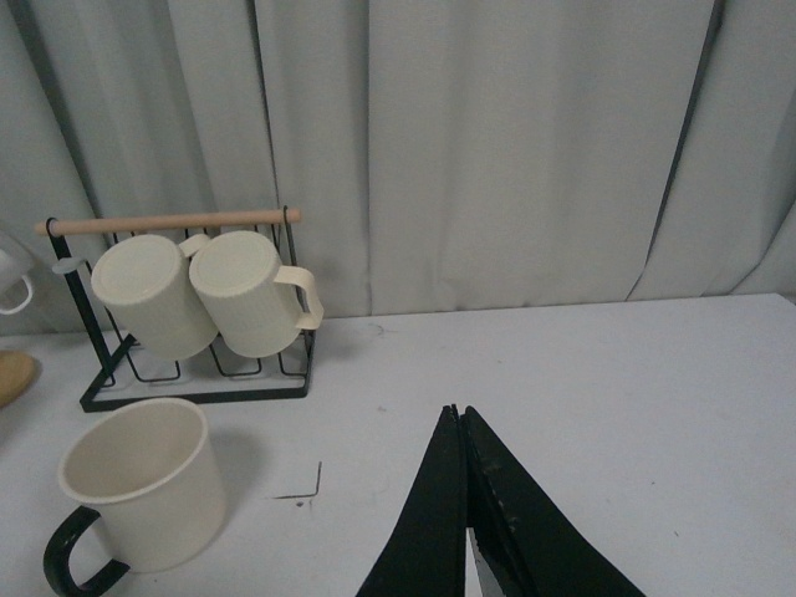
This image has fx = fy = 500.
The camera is 33.5 cm above the tabletop.
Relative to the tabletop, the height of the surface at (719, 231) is 10.8 cm.
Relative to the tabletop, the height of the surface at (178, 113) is 26.0 cm.
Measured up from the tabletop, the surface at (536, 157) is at 20.4 cm.
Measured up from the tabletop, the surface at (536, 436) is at 0.0 cm.
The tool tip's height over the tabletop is 26.4 cm.
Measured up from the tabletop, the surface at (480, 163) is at 20.0 cm.
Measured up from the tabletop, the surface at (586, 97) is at 26.1 cm.
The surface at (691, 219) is 12.6 cm above the tabletop.
